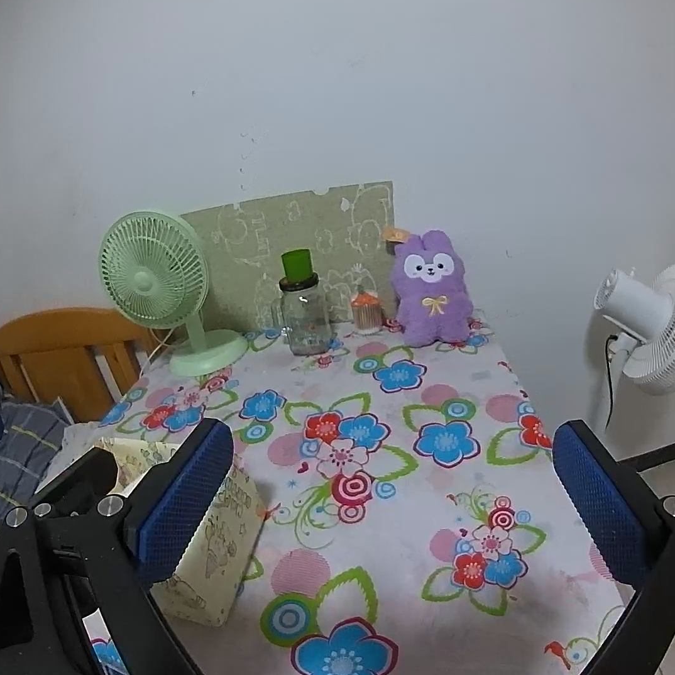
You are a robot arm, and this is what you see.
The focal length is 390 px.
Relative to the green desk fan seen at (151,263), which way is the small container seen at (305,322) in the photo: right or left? right
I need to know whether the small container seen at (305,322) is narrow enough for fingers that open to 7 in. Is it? yes
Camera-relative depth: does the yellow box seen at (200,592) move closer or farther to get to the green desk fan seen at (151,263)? farther
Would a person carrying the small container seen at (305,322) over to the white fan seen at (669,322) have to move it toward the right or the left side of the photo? right
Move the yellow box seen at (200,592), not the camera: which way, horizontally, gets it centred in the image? right
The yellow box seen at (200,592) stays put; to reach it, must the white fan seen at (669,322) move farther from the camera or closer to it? closer
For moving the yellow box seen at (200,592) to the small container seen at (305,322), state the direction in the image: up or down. up
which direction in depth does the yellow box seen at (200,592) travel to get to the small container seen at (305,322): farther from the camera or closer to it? farther
